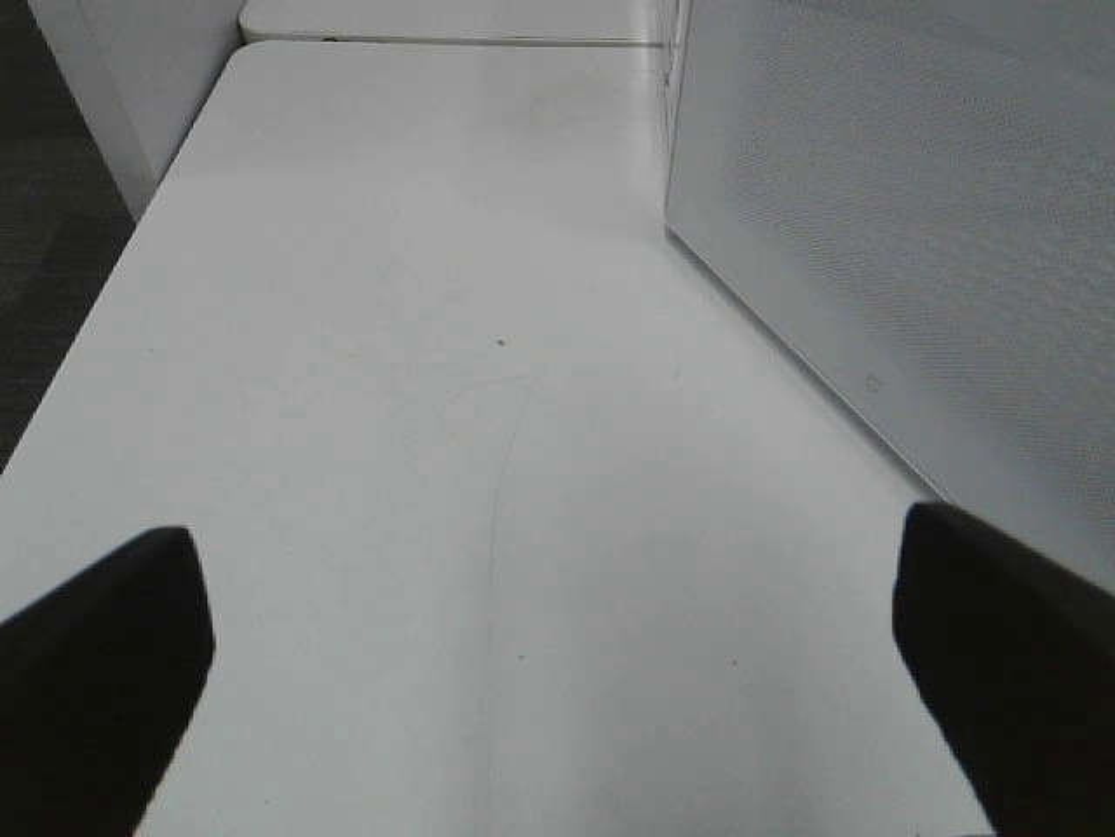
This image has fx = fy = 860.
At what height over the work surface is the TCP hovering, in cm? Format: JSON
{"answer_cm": 25.2}
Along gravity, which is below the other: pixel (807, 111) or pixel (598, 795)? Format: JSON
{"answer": "pixel (598, 795)"}
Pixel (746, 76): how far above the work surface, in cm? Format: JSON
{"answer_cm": 13.6}
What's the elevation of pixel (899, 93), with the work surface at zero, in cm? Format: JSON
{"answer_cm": 17.3}
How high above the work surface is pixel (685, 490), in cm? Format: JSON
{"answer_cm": 0.0}
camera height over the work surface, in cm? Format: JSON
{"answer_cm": 36.4}
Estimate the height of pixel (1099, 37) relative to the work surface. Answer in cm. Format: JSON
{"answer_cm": 22.7}
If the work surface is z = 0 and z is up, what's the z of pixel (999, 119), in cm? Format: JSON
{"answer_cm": 18.6}
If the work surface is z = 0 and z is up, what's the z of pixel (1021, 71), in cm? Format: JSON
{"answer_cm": 20.5}
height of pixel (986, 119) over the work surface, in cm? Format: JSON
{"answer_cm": 18.4}
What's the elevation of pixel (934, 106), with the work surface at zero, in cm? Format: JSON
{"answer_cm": 17.7}
